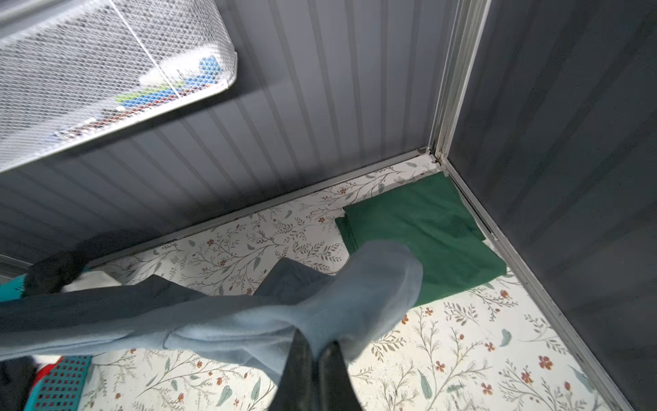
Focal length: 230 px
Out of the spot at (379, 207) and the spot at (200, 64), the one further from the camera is the spot at (379, 207).
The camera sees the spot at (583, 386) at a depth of 31.7 centimetres.
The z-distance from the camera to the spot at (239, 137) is 49.4 centimetres.
